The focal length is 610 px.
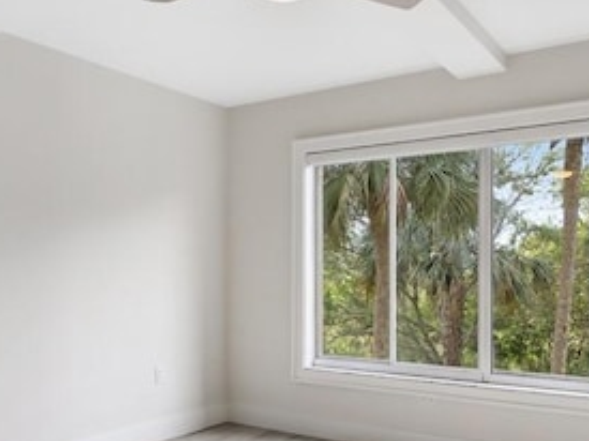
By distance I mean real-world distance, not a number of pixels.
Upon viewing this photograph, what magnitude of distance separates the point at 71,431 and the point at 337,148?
8.63 ft

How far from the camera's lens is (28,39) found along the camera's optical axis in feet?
11.8

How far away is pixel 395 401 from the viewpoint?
4.09 meters

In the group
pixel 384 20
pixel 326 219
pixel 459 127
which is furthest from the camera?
pixel 326 219

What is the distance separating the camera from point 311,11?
128 inches

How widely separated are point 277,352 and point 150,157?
1727 millimetres

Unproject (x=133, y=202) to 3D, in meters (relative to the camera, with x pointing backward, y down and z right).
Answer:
(-4.22, -0.11, -1.11)

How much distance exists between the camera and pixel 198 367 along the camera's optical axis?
182 inches

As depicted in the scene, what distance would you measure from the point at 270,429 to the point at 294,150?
83.9 inches

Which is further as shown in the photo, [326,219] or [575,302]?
[326,219]

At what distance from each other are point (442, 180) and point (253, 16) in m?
1.78

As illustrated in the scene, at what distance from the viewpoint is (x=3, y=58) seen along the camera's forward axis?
3.48m

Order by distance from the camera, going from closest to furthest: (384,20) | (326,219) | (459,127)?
1. (384,20)
2. (459,127)
3. (326,219)

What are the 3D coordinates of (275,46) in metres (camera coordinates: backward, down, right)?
(-3.72, -1.01, -0.12)

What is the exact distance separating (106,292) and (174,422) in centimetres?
114

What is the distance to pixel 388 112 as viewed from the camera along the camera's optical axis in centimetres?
434

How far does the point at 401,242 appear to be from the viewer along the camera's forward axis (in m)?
4.45

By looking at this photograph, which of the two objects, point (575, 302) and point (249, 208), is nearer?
point (575, 302)

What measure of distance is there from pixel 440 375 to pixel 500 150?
5.05 feet

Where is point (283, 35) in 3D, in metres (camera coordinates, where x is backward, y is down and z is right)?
(-3.56, -1.02, -0.06)

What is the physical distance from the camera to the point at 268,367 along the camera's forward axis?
4.68m

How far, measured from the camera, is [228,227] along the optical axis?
5007 mm

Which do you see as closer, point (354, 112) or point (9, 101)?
point (9, 101)
